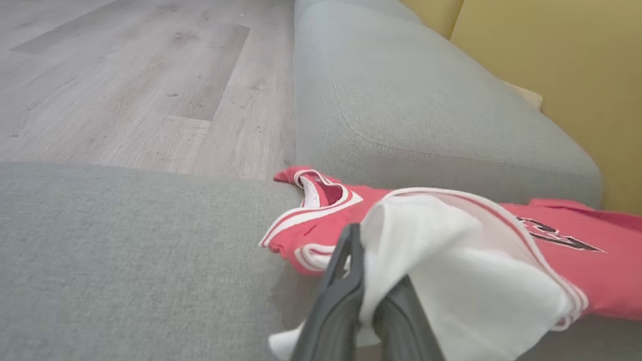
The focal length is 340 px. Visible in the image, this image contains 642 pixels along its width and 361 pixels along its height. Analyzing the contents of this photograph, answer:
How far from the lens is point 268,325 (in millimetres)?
191

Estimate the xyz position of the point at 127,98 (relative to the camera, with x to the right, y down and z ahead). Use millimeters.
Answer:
(-603, -256, 1153)

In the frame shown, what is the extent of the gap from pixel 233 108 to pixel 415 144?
862 mm

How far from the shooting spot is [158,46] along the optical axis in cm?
156.9

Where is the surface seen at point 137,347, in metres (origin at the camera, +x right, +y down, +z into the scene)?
(-0.092, 0.084, 0.174)

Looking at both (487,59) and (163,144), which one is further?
(487,59)

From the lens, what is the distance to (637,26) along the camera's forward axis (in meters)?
0.627

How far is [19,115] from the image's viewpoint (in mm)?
977

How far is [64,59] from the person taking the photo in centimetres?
129.7

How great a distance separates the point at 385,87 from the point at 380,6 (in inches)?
38.18

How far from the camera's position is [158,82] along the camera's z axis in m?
1.287

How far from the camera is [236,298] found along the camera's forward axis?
0.204 m

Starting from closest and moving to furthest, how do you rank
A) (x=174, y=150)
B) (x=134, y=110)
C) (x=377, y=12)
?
(x=174, y=150) < (x=134, y=110) < (x=377, y=12)

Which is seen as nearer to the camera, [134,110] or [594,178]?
[594,178]

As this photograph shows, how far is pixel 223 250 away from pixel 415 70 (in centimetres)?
62.7

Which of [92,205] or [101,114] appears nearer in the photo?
[92,205]

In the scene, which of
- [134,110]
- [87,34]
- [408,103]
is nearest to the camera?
[408,103]

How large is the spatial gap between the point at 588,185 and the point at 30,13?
2158 mm

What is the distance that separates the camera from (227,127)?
1123 mm

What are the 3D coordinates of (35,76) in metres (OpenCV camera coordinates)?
(-0.889, -0.324, 1.160)

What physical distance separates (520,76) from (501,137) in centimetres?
52.5

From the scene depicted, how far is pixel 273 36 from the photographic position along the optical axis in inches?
81.72

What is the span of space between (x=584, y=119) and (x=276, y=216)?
79.1 centimetres
